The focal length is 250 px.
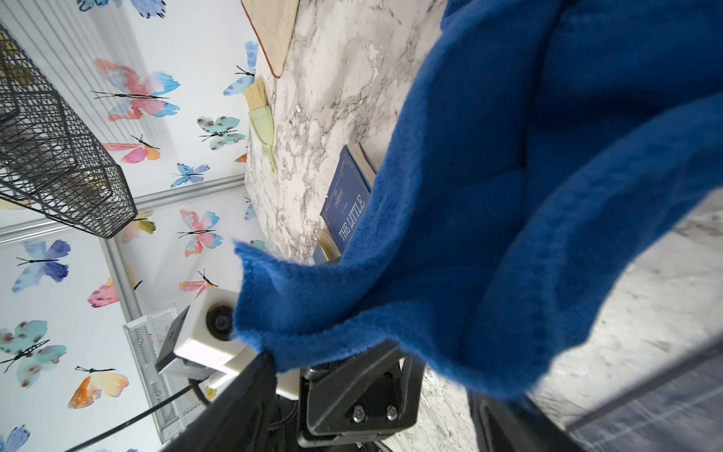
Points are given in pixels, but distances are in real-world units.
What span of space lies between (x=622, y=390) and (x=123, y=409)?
100.0cm

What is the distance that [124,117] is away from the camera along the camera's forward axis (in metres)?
0.482

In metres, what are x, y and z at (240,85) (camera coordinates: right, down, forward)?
(-0.253, -0.269, 0.523)

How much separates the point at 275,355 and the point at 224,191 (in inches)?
36.96

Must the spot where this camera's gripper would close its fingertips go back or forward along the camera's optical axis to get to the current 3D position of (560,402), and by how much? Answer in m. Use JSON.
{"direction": "forward", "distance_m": 0.071}

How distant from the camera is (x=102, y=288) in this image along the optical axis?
693 millimetres

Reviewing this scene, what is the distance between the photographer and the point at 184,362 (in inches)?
4.85

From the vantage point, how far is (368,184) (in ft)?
0.809

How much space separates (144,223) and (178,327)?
0.866 m

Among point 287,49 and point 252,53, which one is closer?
point 287,49

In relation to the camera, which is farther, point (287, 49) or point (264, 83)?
point (264, 83)

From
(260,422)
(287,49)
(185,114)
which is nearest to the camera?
(260,422)

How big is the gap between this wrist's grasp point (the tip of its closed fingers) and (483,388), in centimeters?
4.6

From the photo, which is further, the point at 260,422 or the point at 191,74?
the point at 191,74

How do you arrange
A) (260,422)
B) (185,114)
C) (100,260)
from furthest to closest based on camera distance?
(100,260) → (185,114) → (260,422)

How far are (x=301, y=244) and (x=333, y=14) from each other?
38.5 cm

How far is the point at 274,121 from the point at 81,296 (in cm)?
72.6

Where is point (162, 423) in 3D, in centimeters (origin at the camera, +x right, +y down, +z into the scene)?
(-50.8, 46.9, 63.8)

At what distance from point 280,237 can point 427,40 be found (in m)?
0.569

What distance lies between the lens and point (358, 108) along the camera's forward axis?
25.0 centimetres

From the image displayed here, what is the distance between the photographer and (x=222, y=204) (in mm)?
879

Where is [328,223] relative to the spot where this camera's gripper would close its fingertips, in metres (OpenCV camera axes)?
(-0.048, -0.052, 0.260)

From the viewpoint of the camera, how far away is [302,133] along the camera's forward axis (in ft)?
1.211

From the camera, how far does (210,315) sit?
131 mm

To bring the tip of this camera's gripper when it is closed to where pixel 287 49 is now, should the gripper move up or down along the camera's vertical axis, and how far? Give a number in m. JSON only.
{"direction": "up", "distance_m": 0.261}

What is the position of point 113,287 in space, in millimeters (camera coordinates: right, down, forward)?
(-694, 163, 703)

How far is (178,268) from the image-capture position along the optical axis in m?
0.789
